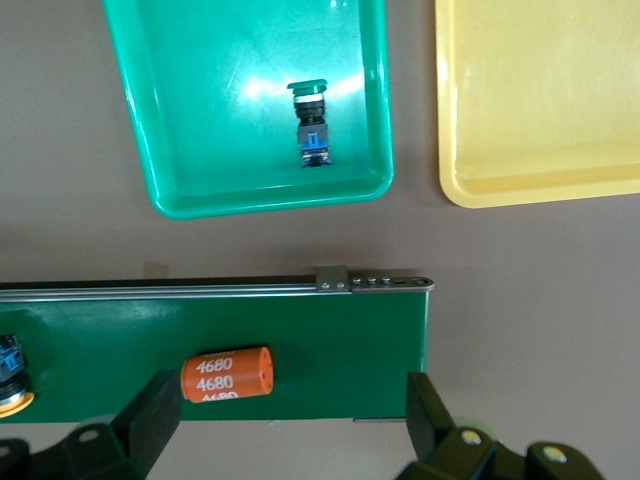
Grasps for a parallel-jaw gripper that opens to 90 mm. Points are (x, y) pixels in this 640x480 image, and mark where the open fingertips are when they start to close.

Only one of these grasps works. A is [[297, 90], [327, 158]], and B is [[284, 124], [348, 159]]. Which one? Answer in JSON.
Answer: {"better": "B", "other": "too_narrow"}

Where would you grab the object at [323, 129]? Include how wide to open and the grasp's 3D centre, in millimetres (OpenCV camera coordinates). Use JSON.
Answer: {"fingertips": [[288, 125], [336, 122]], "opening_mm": 48, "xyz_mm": [-10, -117, 386]}

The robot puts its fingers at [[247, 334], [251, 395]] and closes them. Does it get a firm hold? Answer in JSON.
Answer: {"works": true}

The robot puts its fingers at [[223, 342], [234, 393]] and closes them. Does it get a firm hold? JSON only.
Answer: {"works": true}

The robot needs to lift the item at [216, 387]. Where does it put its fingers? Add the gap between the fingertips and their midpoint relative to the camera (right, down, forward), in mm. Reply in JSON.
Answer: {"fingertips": [[235, 403], [245, 328]], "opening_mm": 90, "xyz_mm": [-84, 129, 394]}

